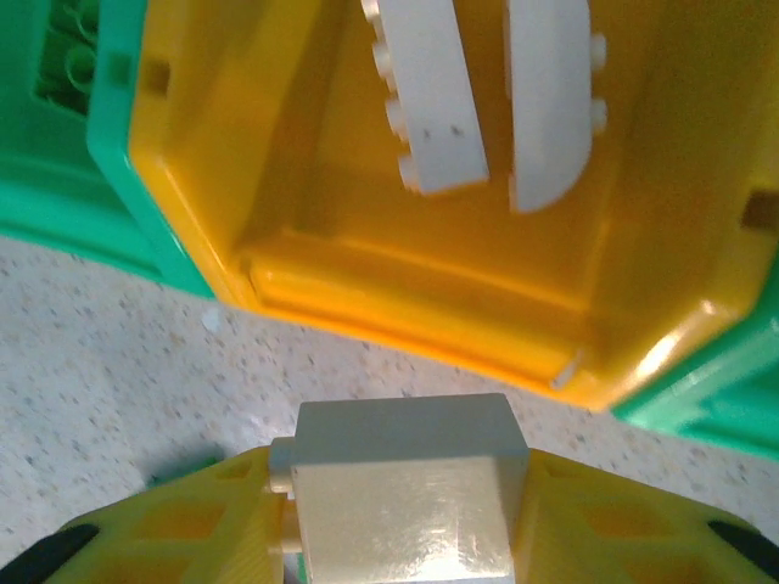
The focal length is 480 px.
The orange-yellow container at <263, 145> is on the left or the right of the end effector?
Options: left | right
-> left
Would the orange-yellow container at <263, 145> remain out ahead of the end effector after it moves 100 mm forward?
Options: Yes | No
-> No
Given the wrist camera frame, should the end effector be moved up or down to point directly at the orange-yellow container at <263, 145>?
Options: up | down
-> up
